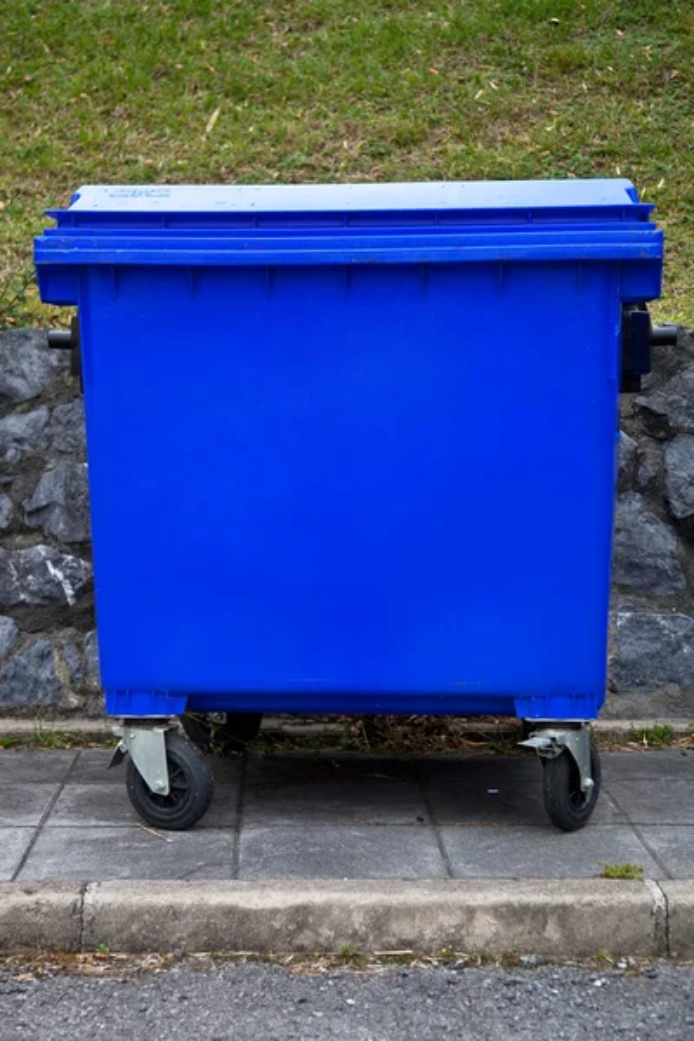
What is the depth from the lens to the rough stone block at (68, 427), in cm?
532.0
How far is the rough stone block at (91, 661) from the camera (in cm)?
526.6
